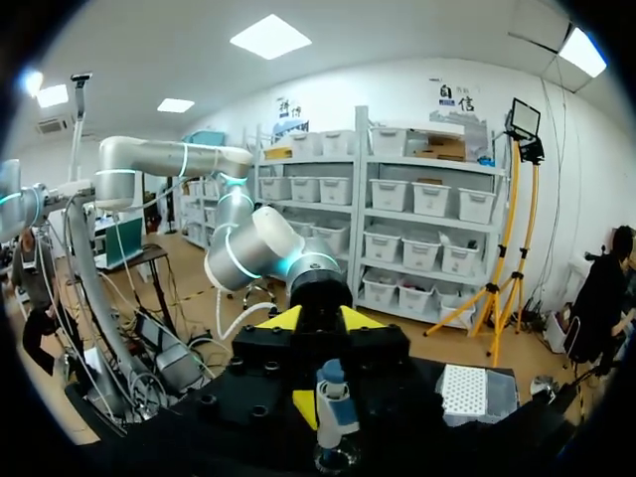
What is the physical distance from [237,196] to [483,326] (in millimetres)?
2108

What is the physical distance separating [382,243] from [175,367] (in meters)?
1.629

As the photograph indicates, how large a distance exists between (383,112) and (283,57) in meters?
1.318

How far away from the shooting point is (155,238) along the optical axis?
3799 mm

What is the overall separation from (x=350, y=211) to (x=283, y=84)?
2.129 m

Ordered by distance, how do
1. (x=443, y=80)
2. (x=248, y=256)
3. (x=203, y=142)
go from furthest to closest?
1. (x=203, y=142)
2. (x=443, y=80)
3. (x=248, y=256)

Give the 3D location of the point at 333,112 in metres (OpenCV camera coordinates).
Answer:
(0.127, -1.343, 2.098)

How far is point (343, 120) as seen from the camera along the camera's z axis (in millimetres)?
2060

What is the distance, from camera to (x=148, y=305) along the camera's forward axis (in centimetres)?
158.4

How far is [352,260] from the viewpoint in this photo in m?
1.772

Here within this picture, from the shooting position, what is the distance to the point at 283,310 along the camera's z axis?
1.823 meters

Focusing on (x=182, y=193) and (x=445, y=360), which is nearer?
(x=445, y=360)

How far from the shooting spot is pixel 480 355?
1.058 metres

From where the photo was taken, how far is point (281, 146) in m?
1.988

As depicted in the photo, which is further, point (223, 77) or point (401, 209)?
point (223, 77)

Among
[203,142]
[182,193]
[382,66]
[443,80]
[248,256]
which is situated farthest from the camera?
[182,193]

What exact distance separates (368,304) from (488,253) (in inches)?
47.38

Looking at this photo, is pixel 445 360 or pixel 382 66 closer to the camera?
pixel 445 360

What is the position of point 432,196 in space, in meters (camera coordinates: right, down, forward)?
(0.785, -0.253, 1.330)

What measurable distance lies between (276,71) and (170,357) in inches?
120.06

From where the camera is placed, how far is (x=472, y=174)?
1471mm

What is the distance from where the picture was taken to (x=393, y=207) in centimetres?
152.2

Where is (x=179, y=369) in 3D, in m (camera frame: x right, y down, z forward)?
(-0.753, 0.724, 0.731)
